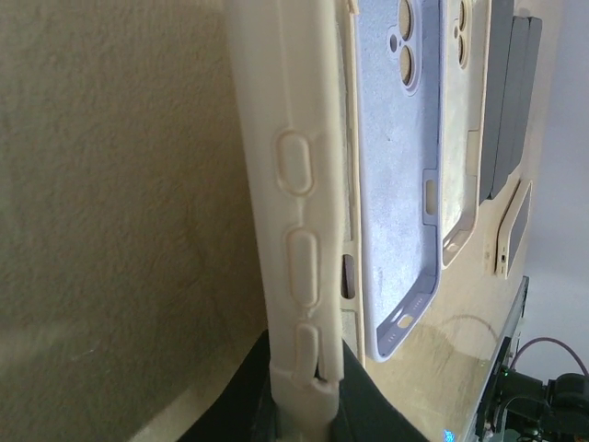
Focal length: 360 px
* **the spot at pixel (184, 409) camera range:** 8.9 cm.
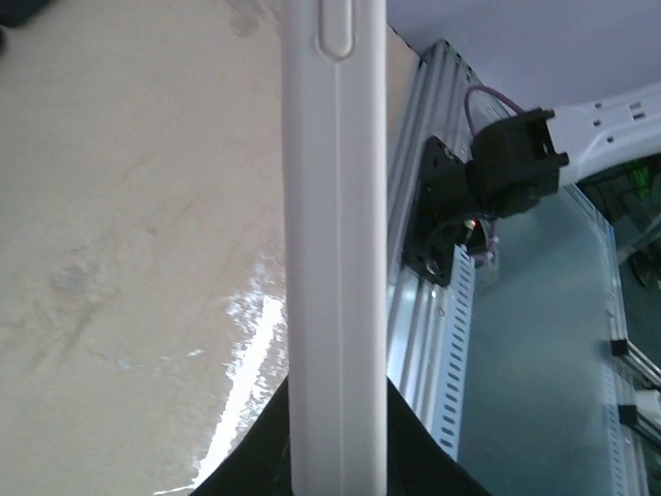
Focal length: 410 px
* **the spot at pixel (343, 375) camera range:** 4.7 cm.
